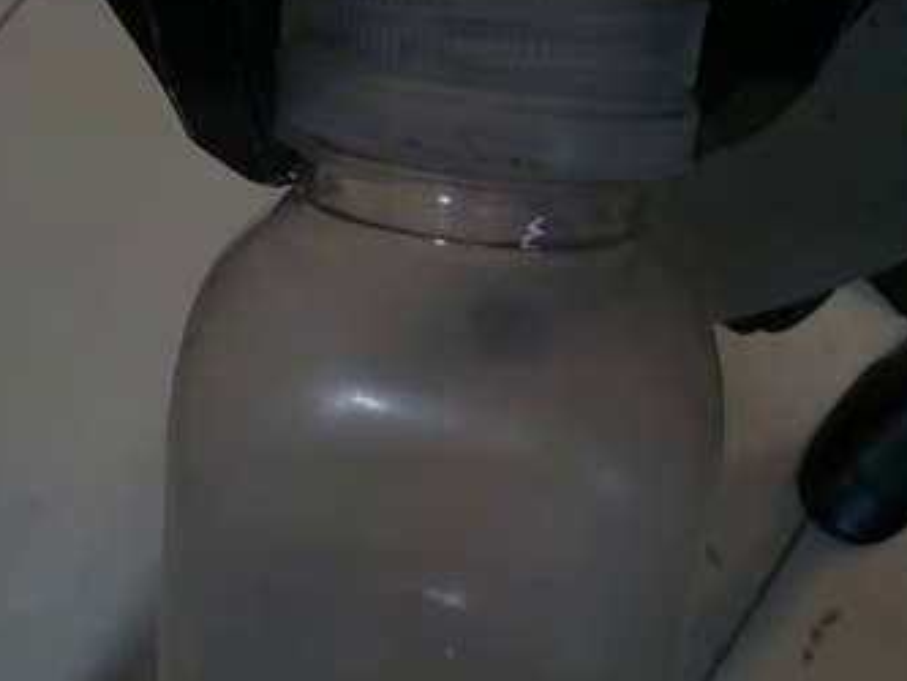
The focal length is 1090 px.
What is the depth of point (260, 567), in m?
0.10
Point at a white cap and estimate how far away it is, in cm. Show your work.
Position in the image: (472, 55)
Edge pixels: (284, 38), (694, 75)
Size in the image = √((694 − 284)² + (75 − 38)²) = 412 px
Real size ≈ 3.2 cm
Distance from the camera = focal length × real size / size in the image = 1090 × 3.2 / 412 = 8.5 cm
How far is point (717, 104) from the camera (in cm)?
8.8
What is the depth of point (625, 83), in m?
0.08
